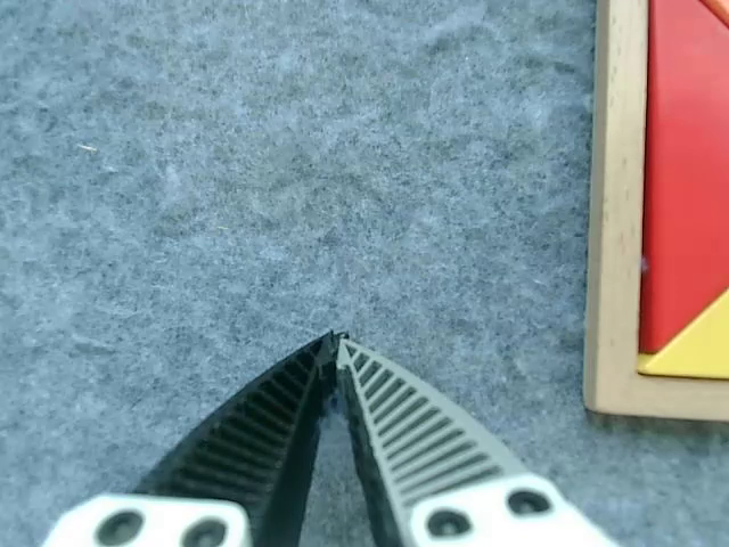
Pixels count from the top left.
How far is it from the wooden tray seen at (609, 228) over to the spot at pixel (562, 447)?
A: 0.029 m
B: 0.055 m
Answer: B: 0.055 m
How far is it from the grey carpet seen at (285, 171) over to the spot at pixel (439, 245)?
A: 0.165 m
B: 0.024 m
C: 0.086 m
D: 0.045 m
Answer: D: 0.045 m
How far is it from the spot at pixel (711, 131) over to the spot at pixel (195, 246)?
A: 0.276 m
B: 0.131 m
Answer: B: 0.131 m
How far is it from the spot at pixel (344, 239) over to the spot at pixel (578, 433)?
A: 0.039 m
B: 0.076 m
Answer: B: 0.076 m
